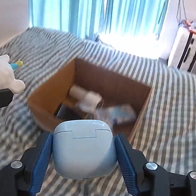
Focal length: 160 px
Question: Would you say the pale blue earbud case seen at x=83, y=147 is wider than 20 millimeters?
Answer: Yes.

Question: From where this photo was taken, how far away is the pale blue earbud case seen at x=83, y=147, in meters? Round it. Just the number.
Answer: 0.10

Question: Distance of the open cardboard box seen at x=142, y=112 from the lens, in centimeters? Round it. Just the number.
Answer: 31

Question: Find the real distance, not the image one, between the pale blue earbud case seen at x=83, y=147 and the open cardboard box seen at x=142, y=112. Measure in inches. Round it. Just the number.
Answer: 10

